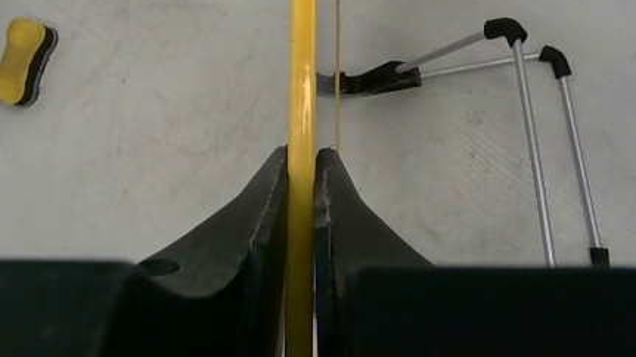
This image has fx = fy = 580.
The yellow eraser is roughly 0.034 m across.
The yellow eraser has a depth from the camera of 0.476 m.
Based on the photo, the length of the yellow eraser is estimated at 0.072 m.
